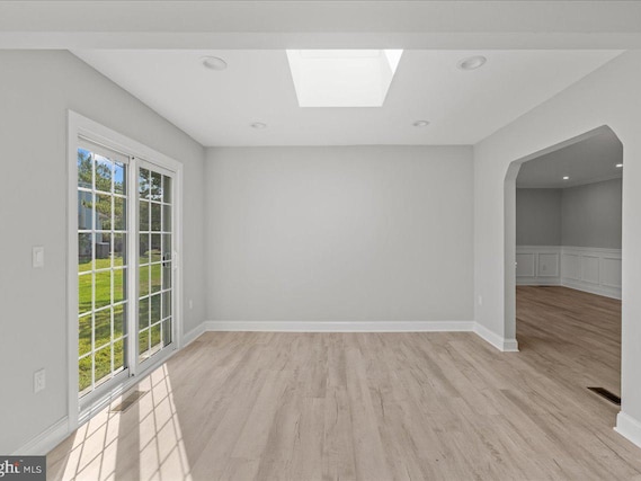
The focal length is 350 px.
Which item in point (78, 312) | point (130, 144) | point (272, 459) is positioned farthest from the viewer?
point (130, 144)

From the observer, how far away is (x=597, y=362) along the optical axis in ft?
11.5

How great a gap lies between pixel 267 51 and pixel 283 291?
318 cm

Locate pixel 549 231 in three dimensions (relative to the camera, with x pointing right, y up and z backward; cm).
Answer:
(605, 24, -896)

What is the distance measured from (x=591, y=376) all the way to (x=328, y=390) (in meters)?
2.47

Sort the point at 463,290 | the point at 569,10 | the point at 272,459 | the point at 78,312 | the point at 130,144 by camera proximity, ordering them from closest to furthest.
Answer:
the point at 569,10 < the point at 272,459 < the point at 78,312 < the point at 130,144 < the point at 463,290

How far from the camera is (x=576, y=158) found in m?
5.57

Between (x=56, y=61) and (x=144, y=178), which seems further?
(x=144, y=178)

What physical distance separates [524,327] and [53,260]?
5426 mm

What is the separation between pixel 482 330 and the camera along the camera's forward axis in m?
4.42

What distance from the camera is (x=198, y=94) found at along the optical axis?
3.04 m

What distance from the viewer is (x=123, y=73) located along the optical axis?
268 centimetres

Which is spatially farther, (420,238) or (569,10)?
(420,238)

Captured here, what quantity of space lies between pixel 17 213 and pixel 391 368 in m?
3.13

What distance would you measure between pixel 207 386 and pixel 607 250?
858 cm

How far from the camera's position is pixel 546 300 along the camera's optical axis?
22.6 ft

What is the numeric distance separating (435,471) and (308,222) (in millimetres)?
3378

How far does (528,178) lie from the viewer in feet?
24.8

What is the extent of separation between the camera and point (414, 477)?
1871 mm

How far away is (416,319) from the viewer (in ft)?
15.5

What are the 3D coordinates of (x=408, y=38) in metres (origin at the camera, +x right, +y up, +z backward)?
(0.38, 0.87, -1.47)

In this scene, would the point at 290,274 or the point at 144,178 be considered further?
the point at 290,274

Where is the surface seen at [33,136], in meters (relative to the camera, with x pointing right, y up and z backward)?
(-1.68, 0.61, -2.07)
